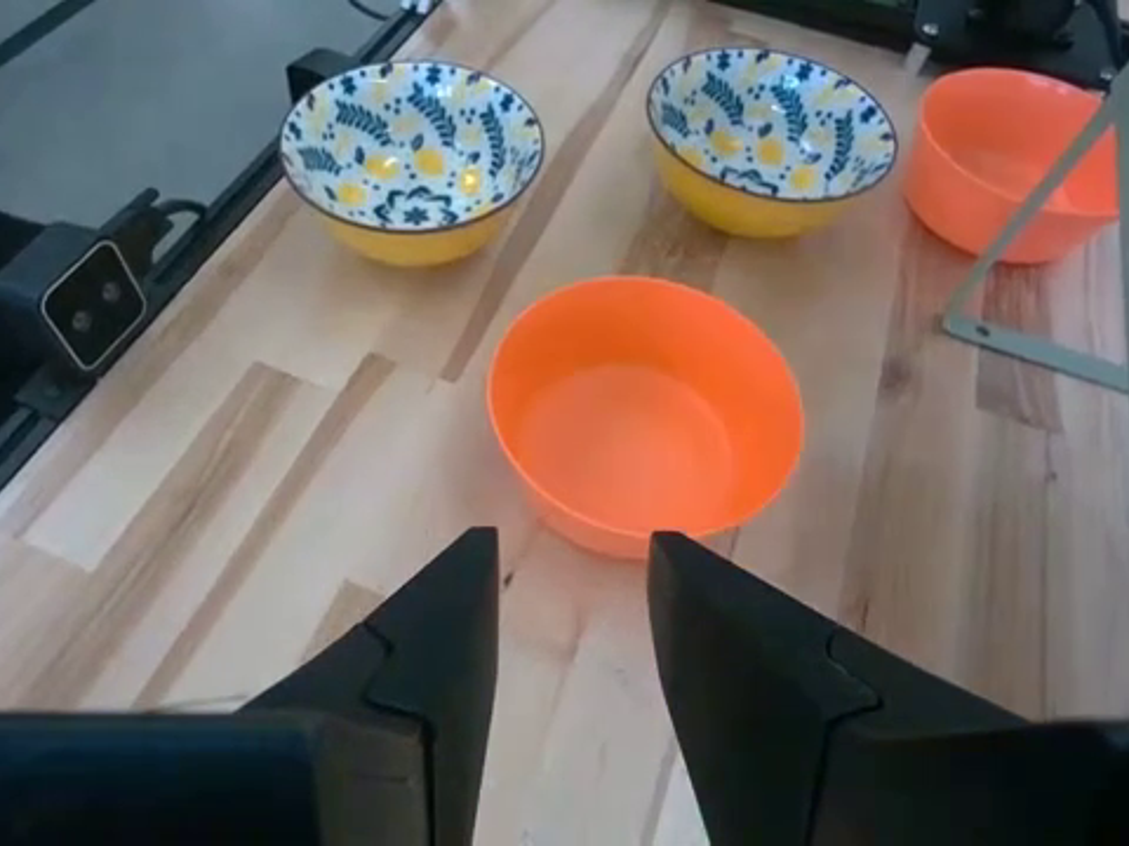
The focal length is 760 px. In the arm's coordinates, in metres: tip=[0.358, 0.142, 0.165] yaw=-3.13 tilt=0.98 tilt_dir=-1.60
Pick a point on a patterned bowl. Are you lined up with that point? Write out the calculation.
Patterned bowl: at (772, 130)
Where the gripper would land if it went straight down: (503, 787)
Error right in the image: about 0.145 m
Error up in the image: about 0.323 m
Image right, in the arm's axes = (cos(yaw), sin(yaw)) = (cos(-3.13), sin(-3.13)) = (-1.000, -0.012)
Image up, in the arm's axes = (-sin(yaw), cos(yaw)) = (0.012, -1.000)
Move = error right * image right + error up * image up = 0.145 * (-1.000, -0.012) + 0.323 * (0.012, -1.000) = (-0.141, -0.325) m
Target = tip + move = (0.358, 0.142) + (-0.141, -0.325) = (0.217, -0.183) m
Length of the move = sqrt((-0.141)^2 + (-0.325)^2) = 0.354 m
Lined up (within 0.02 m)? 0.354 >= 0.02, so no
